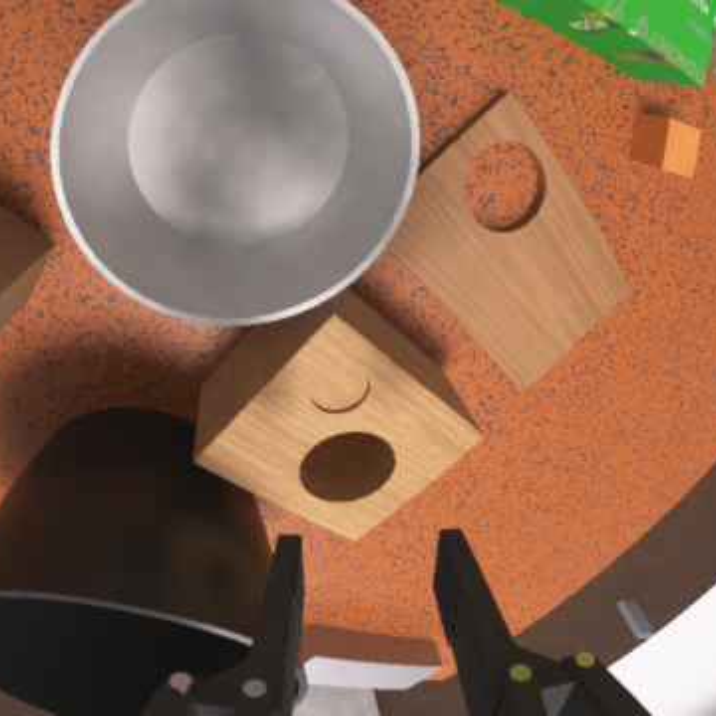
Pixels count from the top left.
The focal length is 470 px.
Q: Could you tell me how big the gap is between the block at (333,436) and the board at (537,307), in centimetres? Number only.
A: 2.6
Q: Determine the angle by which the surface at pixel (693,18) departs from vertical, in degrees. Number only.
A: 90
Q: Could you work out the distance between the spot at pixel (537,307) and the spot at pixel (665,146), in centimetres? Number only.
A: 11.8
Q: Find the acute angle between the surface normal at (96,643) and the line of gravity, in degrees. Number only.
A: 82
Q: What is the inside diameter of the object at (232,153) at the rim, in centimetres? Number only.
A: 12.1
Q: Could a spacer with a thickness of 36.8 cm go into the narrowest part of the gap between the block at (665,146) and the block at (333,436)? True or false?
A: False.
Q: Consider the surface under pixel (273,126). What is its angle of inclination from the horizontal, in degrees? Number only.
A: 0
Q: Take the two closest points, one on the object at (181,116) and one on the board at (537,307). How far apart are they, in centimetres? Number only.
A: 1.4
